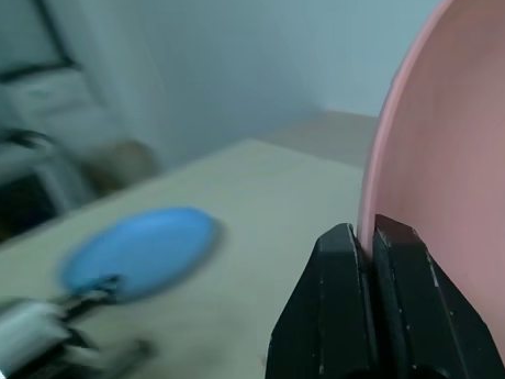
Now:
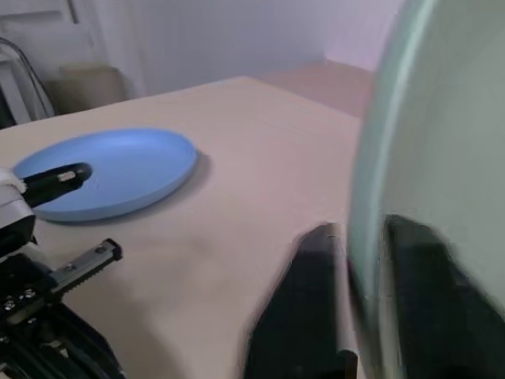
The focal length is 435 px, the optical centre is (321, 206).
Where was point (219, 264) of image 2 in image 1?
[237, 326]
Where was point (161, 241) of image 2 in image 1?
[188, 311]
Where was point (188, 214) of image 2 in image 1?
[209, 283]
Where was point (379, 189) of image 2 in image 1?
moved
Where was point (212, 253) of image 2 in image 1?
[231, 317]
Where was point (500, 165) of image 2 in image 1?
hidden
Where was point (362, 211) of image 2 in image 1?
moved
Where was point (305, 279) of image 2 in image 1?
on the gripper
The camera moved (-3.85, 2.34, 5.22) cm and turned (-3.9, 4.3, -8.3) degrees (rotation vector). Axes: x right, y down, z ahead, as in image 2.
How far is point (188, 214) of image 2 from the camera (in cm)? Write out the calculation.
Same point in image 1: (209, 283)
Lens distortion: small
With the camera's turn undone = (209, 283) rotated by (3.9, -4.3, 8.3) degrees = (167, 235)
Parallax in x = 167 − 188 = -21 px
Pixels from centre = 167 − 321 = -154 px
Depth = (focal length × move right − pixels from centre × move ahead) / parallax = (435 × (-3.85) − (-154) × 5.22) / (-21) = (-1674.75 − (-803.88)) / (-21) = -870.87 / (-21) = 41.5 cm
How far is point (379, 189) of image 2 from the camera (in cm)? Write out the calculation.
Same point in image 1: it moved, so can't triangulate
Depth by eye ≈ 7.7 cm
